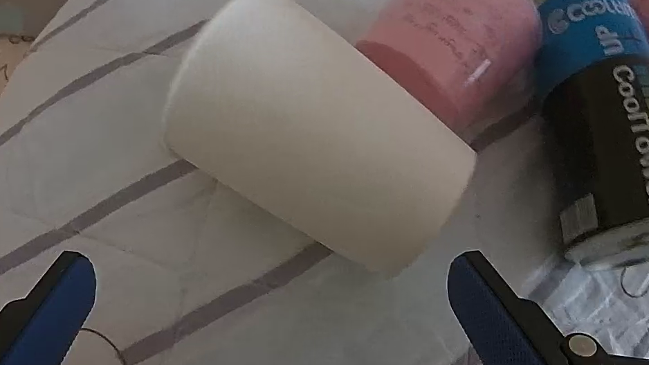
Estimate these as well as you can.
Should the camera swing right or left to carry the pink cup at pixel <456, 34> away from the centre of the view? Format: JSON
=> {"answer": "left"}
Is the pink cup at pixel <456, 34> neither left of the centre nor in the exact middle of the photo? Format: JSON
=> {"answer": "yes"}
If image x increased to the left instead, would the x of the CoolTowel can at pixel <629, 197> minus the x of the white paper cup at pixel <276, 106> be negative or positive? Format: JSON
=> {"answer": "negative"}
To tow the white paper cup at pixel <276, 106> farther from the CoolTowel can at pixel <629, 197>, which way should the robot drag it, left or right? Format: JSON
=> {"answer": "left"}
